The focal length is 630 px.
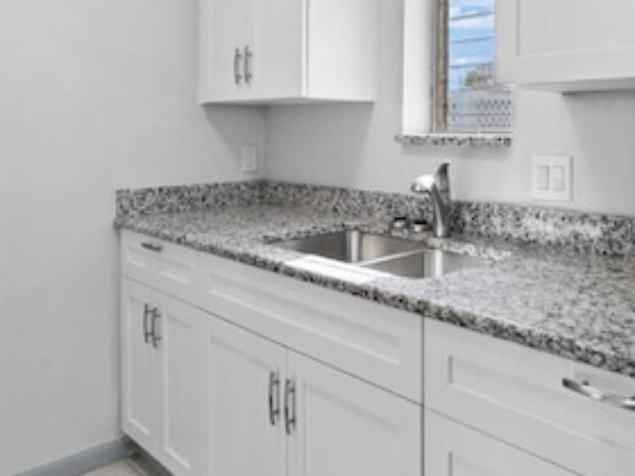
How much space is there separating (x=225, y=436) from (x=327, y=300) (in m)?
0.69

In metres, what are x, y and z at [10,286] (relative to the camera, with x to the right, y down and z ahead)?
(-1.04, 0.15, 2.39)

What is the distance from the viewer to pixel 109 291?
8.50 ft

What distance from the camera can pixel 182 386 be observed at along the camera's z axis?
7.22 feet

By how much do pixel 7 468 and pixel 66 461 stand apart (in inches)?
7.3

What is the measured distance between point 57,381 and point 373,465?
1499mm

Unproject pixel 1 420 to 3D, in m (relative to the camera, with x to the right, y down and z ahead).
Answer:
(-1.05, 0.59, 2.43)

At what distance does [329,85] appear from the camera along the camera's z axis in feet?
7.14

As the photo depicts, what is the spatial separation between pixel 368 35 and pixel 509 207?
2.83 feet

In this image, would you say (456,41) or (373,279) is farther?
(456,41)

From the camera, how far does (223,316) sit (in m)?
1.93

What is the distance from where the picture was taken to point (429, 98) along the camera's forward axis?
223 centimetres

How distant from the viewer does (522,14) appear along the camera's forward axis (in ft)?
4.52

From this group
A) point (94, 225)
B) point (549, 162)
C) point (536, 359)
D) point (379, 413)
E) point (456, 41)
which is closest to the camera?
point (536, 359)

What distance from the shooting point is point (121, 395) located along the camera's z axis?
104 inches

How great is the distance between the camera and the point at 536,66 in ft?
4.49

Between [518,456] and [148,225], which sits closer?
[518,456]

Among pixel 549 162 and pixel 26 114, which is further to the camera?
pixel 26 114

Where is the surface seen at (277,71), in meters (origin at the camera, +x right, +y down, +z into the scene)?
(-0.13, -0.60, 2.21)

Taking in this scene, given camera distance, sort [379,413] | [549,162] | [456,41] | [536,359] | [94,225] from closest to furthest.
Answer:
[536,359] < [379,413] < [549,162] < [456,41] < [94,225]

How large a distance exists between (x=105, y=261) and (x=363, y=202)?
3.32ft

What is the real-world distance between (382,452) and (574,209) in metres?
0.80

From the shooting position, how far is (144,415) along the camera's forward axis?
248cm
